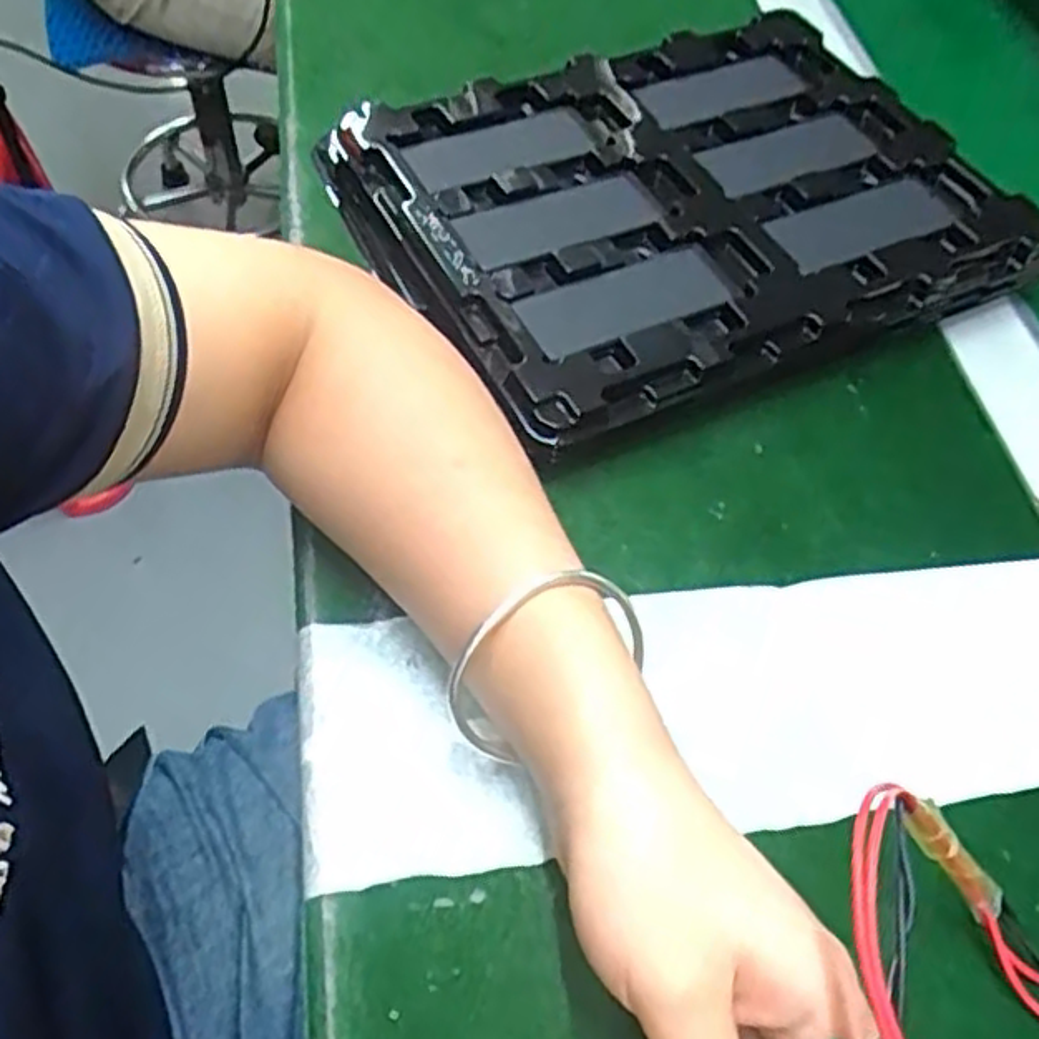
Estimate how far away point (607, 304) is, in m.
0.409
